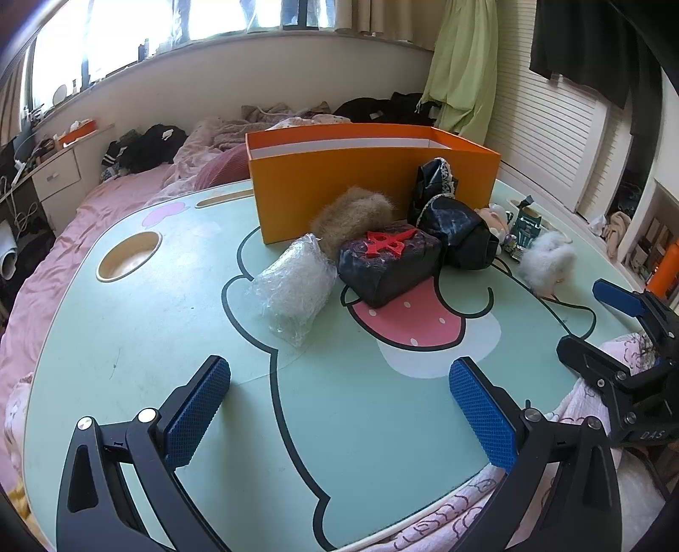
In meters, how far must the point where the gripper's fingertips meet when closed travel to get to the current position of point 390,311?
0.04

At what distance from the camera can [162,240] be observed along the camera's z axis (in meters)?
0.22

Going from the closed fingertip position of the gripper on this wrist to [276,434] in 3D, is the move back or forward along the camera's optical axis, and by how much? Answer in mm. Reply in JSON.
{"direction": "back", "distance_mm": 30}

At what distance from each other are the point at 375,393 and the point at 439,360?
0.04m

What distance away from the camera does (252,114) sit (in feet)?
3.54

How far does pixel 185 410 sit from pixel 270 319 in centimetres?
8.1

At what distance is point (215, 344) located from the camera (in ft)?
0.44

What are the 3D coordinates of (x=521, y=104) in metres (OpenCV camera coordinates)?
(0.752, -0.723, 0.654)

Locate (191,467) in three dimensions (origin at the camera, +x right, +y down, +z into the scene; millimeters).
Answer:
(-64, 83, 83)

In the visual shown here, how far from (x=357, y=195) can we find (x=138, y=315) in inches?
7.05

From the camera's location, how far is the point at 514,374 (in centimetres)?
11.5

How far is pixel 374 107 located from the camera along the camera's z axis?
115.6 centimetres

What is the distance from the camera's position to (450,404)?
0.11 metres

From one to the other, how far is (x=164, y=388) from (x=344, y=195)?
0.17 m

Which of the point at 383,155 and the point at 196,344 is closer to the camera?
the point at 196,344

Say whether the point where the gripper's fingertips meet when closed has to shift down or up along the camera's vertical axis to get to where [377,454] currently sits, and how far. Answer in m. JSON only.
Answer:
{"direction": "down", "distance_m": 0.037}

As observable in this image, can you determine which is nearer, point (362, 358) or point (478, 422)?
point (478, 422)

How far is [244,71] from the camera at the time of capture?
955mm

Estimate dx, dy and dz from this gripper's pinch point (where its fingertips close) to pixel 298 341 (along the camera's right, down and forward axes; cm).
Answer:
(-1.9, -0.4, 0.7)

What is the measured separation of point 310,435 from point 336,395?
0.076 feet

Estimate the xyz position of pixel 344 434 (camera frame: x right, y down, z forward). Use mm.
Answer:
(4, 65, 101)

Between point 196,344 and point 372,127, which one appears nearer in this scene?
point 196,344

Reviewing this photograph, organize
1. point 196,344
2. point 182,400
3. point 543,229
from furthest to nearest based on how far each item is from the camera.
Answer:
point 543,229
point 196,344
point 182,400

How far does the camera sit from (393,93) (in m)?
1.17

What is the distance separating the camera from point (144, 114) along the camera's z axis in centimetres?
94.0

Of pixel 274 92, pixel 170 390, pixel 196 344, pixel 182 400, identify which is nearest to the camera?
pixel 182 400

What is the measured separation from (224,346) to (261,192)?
0.354ft
